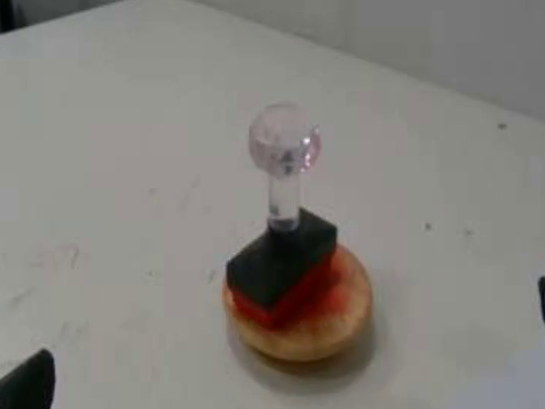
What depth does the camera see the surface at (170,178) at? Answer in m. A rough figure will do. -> 0.32 metres
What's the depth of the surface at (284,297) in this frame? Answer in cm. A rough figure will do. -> 20 centimetres
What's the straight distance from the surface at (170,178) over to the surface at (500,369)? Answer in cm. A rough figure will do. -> 21 centimetres
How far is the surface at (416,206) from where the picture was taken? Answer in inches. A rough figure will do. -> 12 inches
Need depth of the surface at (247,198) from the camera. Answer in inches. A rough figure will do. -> 12 inches
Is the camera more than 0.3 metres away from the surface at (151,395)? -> no
